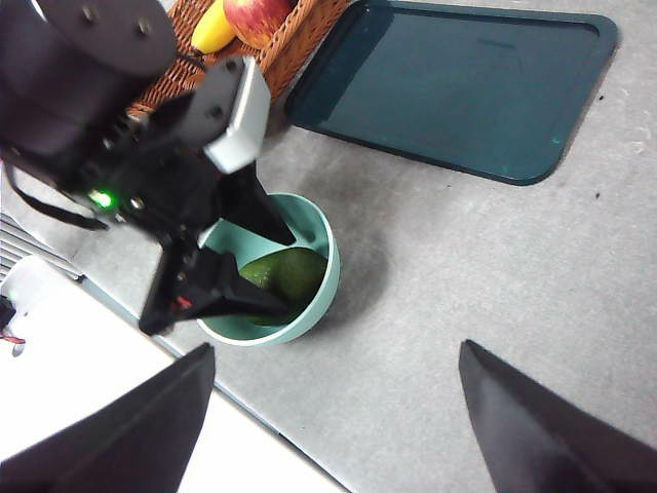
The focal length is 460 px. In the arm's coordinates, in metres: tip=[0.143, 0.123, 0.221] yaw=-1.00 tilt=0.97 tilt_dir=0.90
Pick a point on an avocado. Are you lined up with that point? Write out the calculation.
Avocado: at (290, 271)
Where the gripper would land if lowered vertically: (474, 447)
Offset right in the picture: about -0.103 m
Offset up in the picture: about 0.113 m
Picture right, in the arm's axes = (cos(yaw), sin(yaw)) = (cos(-1.00), sin(-1.00)) = (0.540, -0.841)
Picture up, in the arm's axes = (-sin(yaw), cos(yaw)) = (0.841, 0.540)
Move = offset right * picture right + offset up * picture up = -0.103 * (0.540, -0.841) + 0.113 * (0.841, 0.540) = (0.039, 0.148) m
Target = tip + move = (0.143, 0.123) + (0.039, 0.148) = (0.182, 0.271) m
Length of the move = sqrt(0.039^2 + 0.148^2) = 0.153 m
Lined up (within 0.02 m)? 0.153 >= 0.02, so no
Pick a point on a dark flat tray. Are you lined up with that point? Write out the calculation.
Dark flat tray: at (452, 83)
Where the gripper would land if lowered vertically: (474, 447)
Offset right in the picture: about 0.024 m, ignoring height (the point only appears left of the landing spot because of the viewpoint)
Offset up in the picture: about 0.289 m
Picture right, in the arm's axes = (cos(yaw), sin(yaw)) = (cos(-1.00), sin(-1.00)) = (0.540, -0.841)
Picture up, in the arm's axes = (-sin(yaw), cos(yaw)) = (0.841, 0.540)
Move = offset right * picture right + offset up * picture up = 0.024 * (0.540, -0.841) + 0.289 * (0.841, 0.540) = (0.256, 0.136) m
Target = tip + move = (0.143, 0.123) + (0.256, 0.136) = (0.399, 0.259) m
Length of the move = sqrt(0.256^2 + 0.136^2) = 0.290 m
Lined up (within 0.02 m)? 0.290 >= 0.02, so no
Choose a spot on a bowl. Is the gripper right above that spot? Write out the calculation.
Bowl: at (331, 258)
Where the gripper would land if lowered vertically: (474, 447)
Offset right in the picture: about -0.069 m
Offset up in the picture: about 0.114 m
Picture right, in the arm's axes = (cos(yaw), sin(yaw)) = (cos(-1.00), sin(-1.00)) = (0.540, -0.841)
Picture up, in the arm's axes = (-sin(yaw), cos(yaw)) = (0.841, 0.540)
Move = offset right * picture right + offset up * picture up = -0.069 * (0.540, -0.841) + 0.114 * (0.841, 0.540) = (0.059, 0.120) m
Target = tip + move = (0.143, 0.123) + (0.059, 0.120) = (0.202, 0.243) m
Length of the move = sqrt(0.059^2 + 0.120^2) = 0.134 m
Lined up (within 0.02 m)? 0.134 >= 0.02, so no
